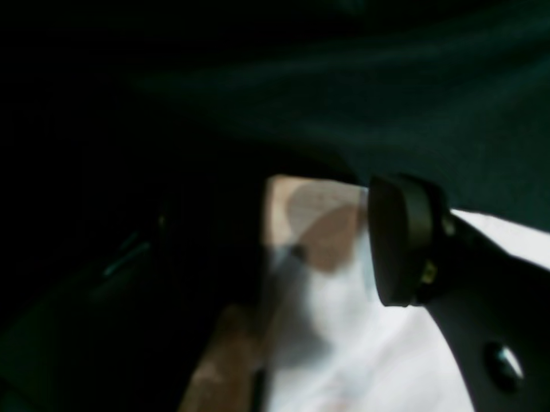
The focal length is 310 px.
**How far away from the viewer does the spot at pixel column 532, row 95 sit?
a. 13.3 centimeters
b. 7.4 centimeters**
a. 13.3 centimeters

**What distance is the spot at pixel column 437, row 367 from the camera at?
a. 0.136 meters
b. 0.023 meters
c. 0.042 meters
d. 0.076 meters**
a. 0.136 meters

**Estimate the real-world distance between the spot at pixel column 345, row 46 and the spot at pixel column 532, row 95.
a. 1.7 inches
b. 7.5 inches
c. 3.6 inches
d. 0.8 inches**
c. 3.6 inches

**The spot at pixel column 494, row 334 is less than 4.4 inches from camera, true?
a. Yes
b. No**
a. Yes

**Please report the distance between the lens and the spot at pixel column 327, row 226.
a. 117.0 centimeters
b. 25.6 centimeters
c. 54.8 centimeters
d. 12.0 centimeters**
d. 12.0 centimeters

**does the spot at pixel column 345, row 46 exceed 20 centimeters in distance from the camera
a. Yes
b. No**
b. No

